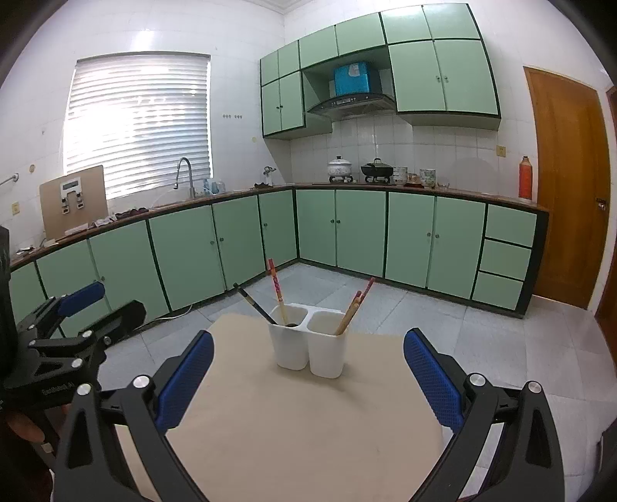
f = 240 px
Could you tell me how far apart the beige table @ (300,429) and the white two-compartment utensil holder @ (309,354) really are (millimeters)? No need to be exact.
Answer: 148 millimetres
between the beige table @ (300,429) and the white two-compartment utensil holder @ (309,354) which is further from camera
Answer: the white two-compartment utensil holder
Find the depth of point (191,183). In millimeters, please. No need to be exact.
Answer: 1775 millimetres
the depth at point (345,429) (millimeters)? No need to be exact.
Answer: 314 millimetres
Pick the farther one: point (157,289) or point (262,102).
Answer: point (262,102)
